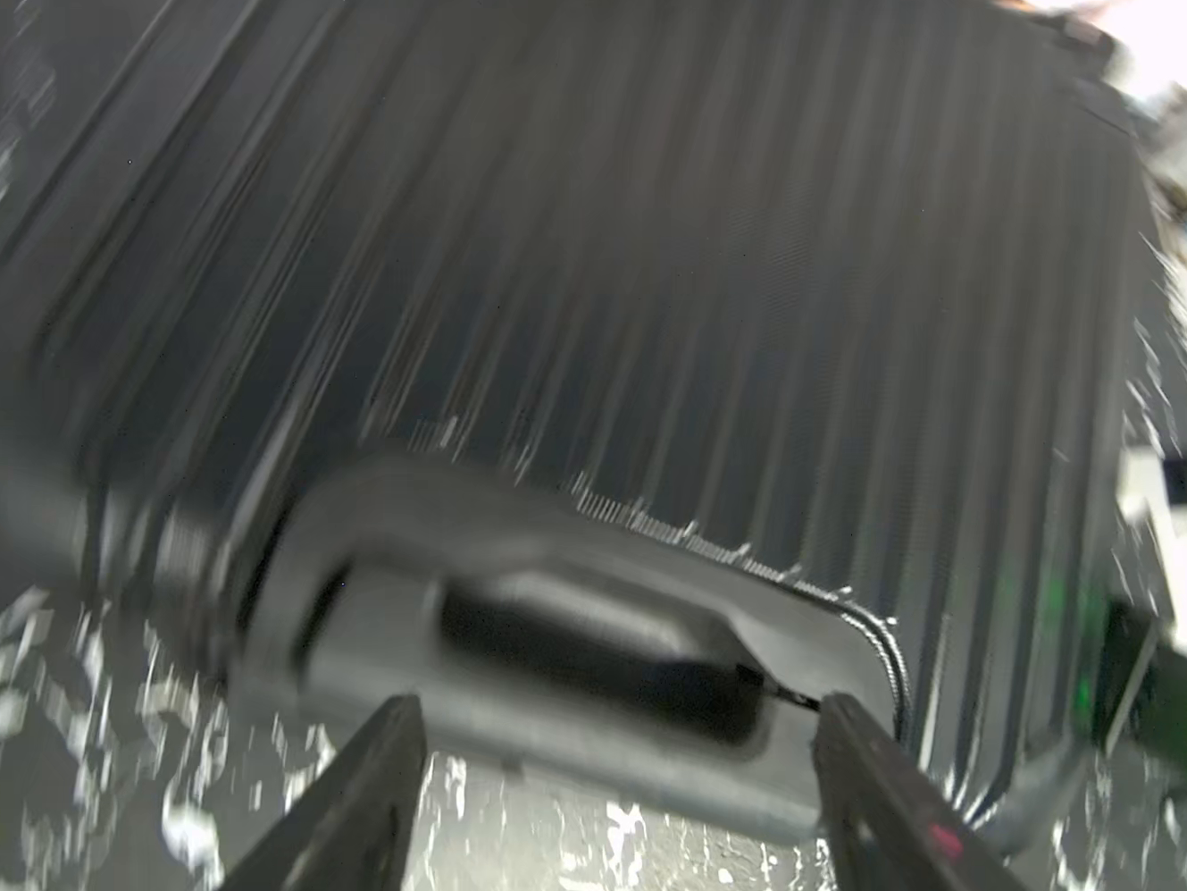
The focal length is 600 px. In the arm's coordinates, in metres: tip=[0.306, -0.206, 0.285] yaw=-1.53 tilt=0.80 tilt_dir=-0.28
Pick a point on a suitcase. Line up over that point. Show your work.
Suitcase: pixel (544, 317)
Going straight down, the gripper lands at: (477, 618)
Error right in the picture: about -0.003 m
Error up in the picture: about 0.093 m
Picture right, in the arm's axes = (cos(yaw), sin(yaw)) = (cos(-1.53), sin(-1.53)) = (0.041, -0.999)
Picture up, in the arm's axes = (-sin(yaw), cos(yaw)) = (0.999, 0.041)
Move = error right * picture right + error up * picture up = -0.003 * (0.041, -0.999) + 0.093 * (0.999, 0.041) = (0.093, 0.007) m
Goal = tip + move = (0.306, -0.206) + (0.093, 0.007) = (0.399, -0.199) m
Distance to move = sqrt(0.093^2 + 0.007^2) = 0.093 m
Lined up to begin with (within 0.02 m)? 0.093 >= 0.02, so no
